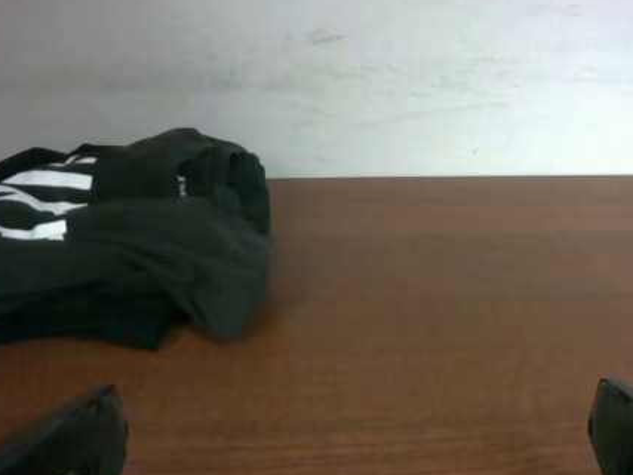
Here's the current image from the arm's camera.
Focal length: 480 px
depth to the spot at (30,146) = 672 mm.
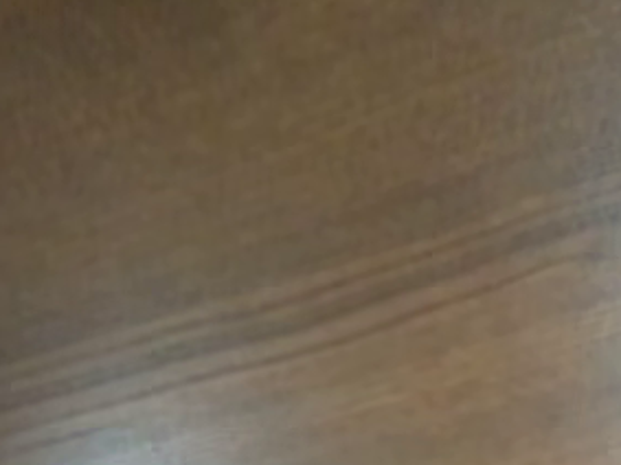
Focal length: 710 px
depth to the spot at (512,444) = 253 mm.
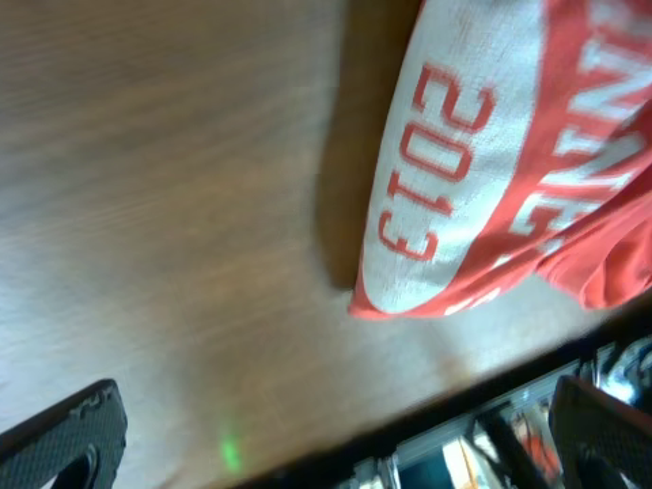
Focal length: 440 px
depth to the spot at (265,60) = 160 mm.
